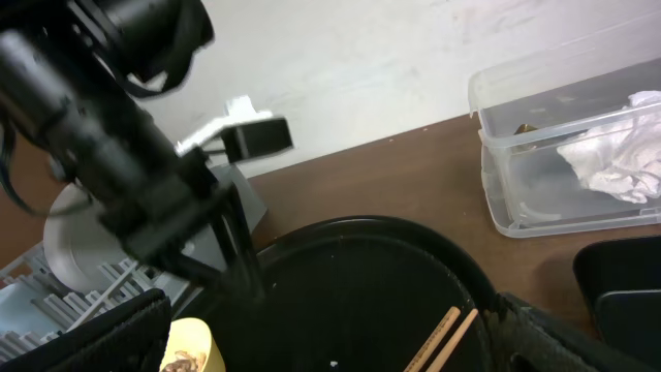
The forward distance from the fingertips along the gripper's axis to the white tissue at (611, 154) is 17.1 cm.
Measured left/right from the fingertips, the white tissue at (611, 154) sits 21.7 cm to the right.
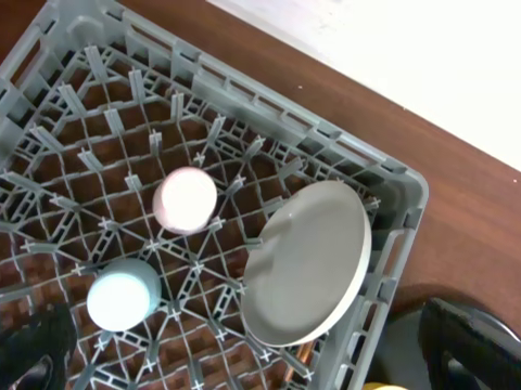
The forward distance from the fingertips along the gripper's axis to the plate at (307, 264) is 22.6 cm.
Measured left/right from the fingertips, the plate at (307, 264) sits 6.0 cm to the right.
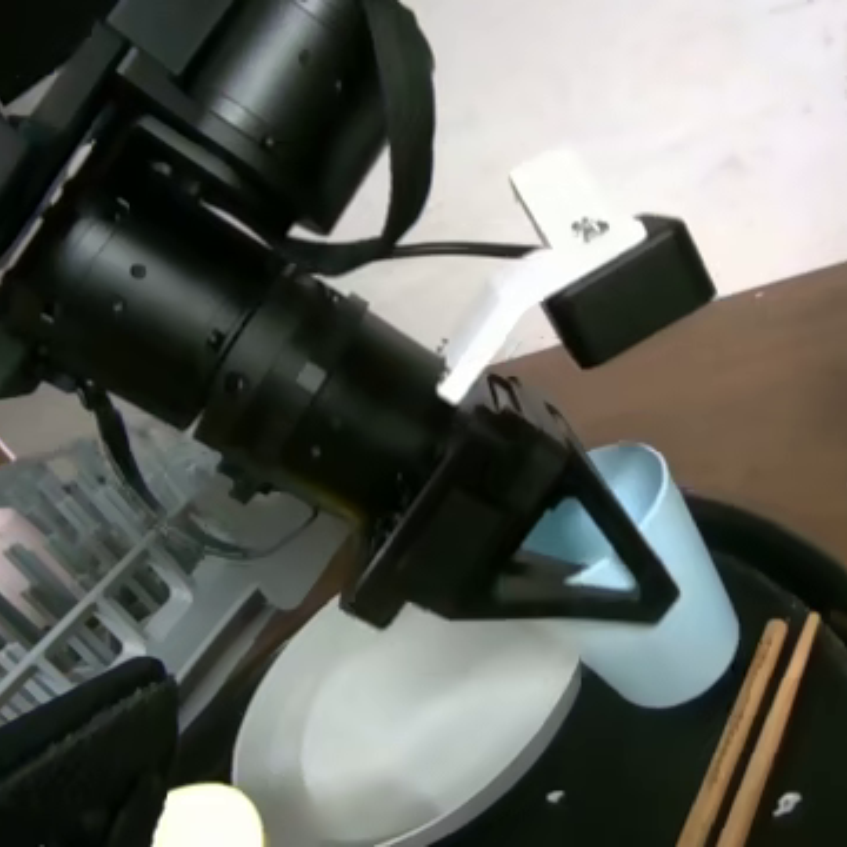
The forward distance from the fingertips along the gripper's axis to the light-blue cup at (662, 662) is 15.1 cm.
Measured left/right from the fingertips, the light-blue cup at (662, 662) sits 4.6 cm to the right.
